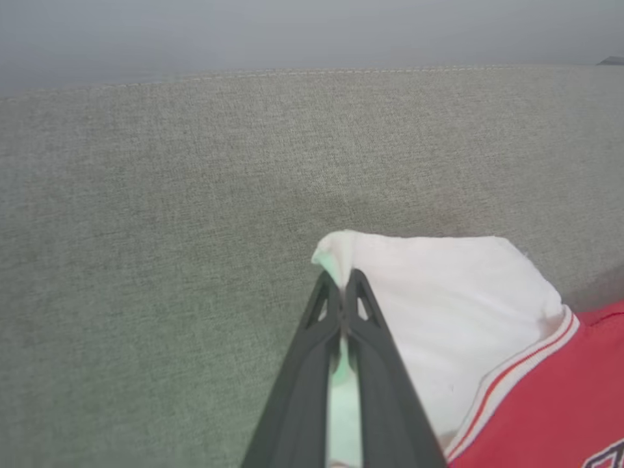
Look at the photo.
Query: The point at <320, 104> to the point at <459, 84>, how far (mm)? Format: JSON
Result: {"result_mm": 105}
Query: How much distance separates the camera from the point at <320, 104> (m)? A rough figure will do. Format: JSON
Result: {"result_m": 0.19}
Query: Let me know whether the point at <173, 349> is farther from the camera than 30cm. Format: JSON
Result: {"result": false}
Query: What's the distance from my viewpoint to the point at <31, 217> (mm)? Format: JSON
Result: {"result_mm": 146}
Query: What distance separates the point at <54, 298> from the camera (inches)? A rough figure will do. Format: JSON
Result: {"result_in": 5}
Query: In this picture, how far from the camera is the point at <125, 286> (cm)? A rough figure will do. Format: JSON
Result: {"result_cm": 14}
